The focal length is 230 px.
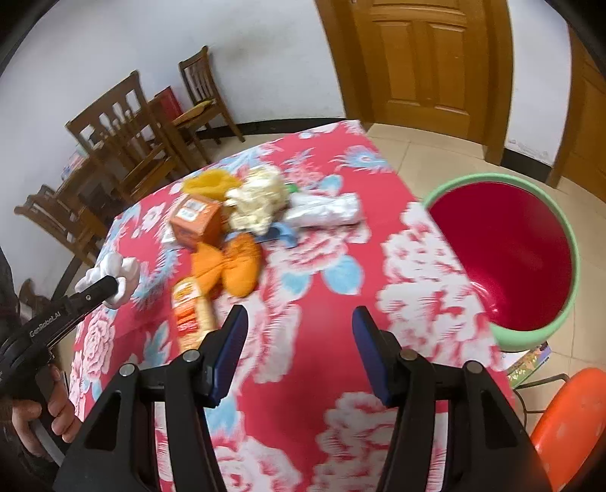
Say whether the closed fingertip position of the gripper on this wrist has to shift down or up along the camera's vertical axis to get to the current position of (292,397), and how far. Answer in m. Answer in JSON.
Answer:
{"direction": "down", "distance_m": 0.070}

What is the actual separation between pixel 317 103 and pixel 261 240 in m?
1.423

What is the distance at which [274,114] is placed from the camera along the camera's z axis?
1.524 m

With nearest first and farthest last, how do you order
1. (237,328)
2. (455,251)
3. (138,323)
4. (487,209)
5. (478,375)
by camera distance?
(478,375) → (237,328) → (138,323) → (487,209) → (455,251)

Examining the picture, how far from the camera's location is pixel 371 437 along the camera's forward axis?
0.374 feet

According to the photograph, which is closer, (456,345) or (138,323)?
(456,345)

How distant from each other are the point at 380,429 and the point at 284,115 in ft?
5.829

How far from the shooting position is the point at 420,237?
194mm

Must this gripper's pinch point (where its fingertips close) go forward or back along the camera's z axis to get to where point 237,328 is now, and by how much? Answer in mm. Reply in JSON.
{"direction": "back", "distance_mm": 29}

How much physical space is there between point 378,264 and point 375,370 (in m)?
0.125

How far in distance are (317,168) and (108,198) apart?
1494 mm

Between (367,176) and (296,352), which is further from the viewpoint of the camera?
(367,176)

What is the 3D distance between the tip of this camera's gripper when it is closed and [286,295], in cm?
7.1

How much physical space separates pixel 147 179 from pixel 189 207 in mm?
1030

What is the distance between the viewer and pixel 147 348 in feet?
0.663

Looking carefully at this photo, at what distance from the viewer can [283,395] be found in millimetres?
149

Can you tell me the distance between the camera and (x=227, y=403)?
0.152 metres

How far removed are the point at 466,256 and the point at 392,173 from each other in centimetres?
25.2

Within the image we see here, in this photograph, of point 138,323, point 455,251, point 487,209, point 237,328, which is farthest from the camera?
point 455,251

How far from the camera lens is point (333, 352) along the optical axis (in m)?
0.160

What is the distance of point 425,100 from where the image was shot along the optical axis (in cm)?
104.6

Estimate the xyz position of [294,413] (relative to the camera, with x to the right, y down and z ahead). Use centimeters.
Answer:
(-0.4, 11.7, 13.8)

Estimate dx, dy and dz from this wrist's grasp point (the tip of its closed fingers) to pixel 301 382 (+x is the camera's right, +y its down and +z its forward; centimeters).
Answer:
(-0.1, 6.0, 2.3)

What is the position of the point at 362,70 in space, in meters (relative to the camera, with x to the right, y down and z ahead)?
(0.375, -1.098, 1.066)

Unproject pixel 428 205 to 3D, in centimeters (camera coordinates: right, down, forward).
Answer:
(16.4, -5.8, 26.2)

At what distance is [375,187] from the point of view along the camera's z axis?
0.814 ft

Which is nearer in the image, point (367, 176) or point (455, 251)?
point (367, 176)
